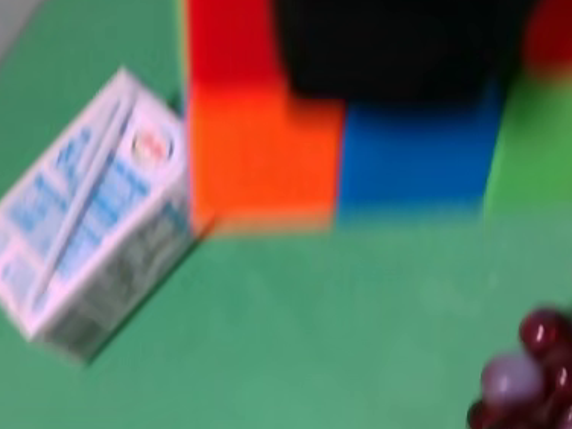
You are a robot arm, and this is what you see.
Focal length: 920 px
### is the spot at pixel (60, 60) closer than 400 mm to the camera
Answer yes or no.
no

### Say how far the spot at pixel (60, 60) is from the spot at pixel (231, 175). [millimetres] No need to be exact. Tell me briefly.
About 396 mm.

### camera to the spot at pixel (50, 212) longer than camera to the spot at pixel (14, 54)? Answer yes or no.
no

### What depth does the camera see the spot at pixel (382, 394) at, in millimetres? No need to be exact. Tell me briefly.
Roughly 349 mm from the viewpoint.

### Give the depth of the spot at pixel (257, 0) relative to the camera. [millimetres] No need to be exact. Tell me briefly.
Somewhere near 90 mm.

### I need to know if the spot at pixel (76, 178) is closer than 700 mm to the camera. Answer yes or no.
yes

